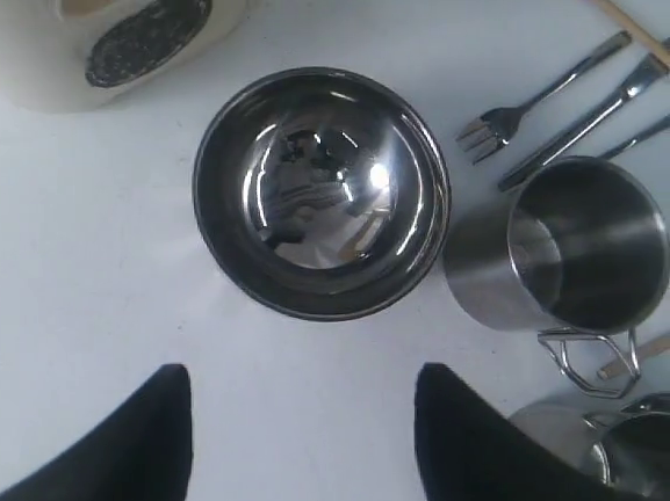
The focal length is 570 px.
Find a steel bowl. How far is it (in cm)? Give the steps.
Location: (323, 190)
Opposite edges: (194, 194), (449, 194)
Span in pixels = 449 - 194 = 255 px
Real span ~ 11.7 cm
Depth = focal length * real span / span in pixels = 570 * 11.7 / 255 = 26.2 cm
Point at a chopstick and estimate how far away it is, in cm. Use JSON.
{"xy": [650, 45], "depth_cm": 37.7}
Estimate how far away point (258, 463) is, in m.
0.285
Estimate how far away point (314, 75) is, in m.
0.263
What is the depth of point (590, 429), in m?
0.302
